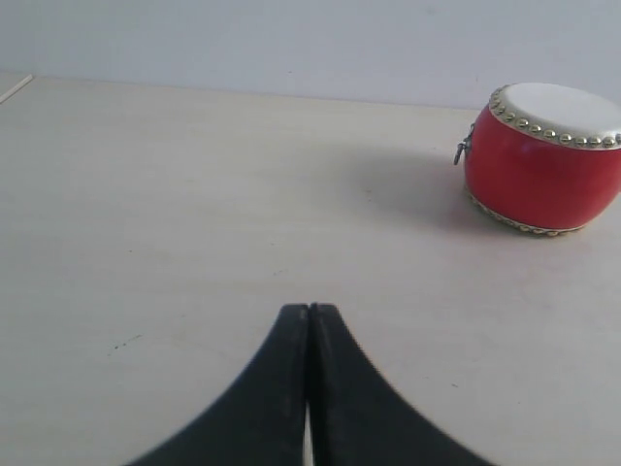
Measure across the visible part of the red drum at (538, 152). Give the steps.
True span ≈ 14.2 cm
Opposite edges: (538, 83), (538, 233)
Span in the image = 233 - 83 = 150 px
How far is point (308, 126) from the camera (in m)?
0.602
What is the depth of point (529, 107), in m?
0.415
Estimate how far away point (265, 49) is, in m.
0.639
